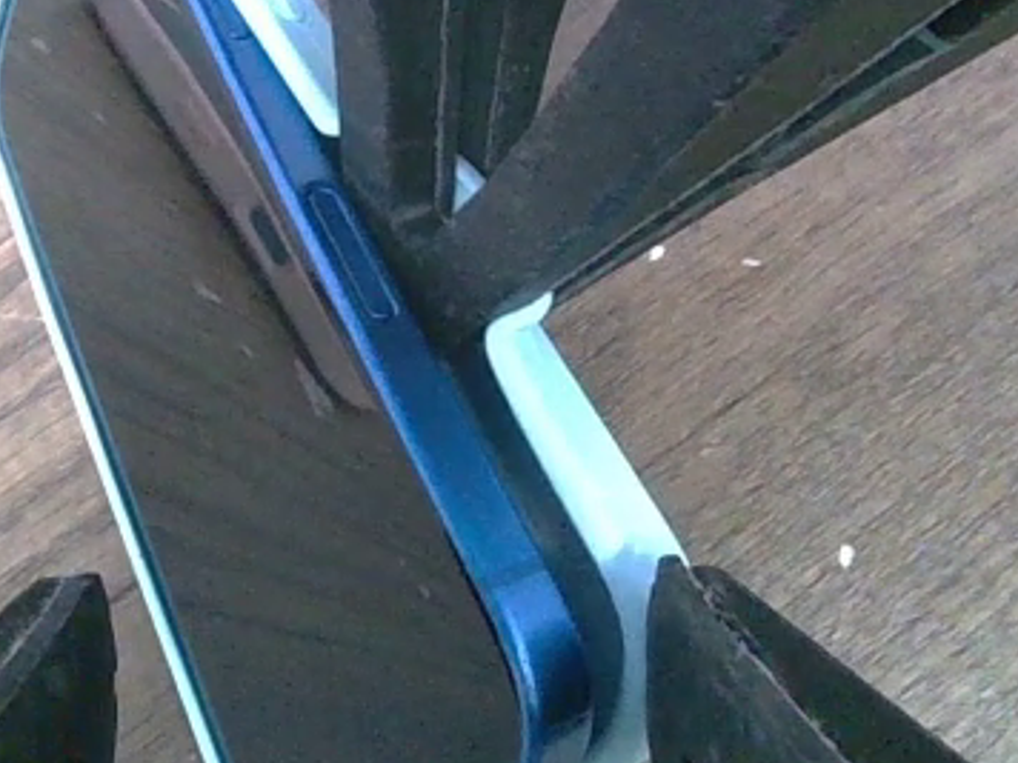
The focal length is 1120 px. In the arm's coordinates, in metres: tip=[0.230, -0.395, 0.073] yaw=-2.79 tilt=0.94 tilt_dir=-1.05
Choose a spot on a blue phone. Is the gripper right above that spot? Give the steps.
Blue phone: at (381, 630)
Spot straight below the gripper: (406, 656)
Gap right in the picture ≈ -0.004 m
Gap up in the picture ≈ 0.004 m
Picture right, in the arm's axes = (cos(yaw), sin(yaw)) = (cos(-2.79), sin(-2.79)) = (-0.939, -0.344)
Picture up, in the arm's axes = (-sin(yaw), cos(yaw)) = (0.344, -0.939)
Move = gap right × picture right + gap up × picture up = -0.004 × (-0.939, -0.344) + 0.004 × (0.344, -0.939) = (0.005, -0.002) m
Goal = tip + move = (0.230, -0.395) + (0.005, -0.002) = (0.235, -0.397) m
Length of the move = √(0.005² + (-0.002)²) = 0.005 m
Lined up (within 0.02 m)? 0.005 < 0.02, so yes
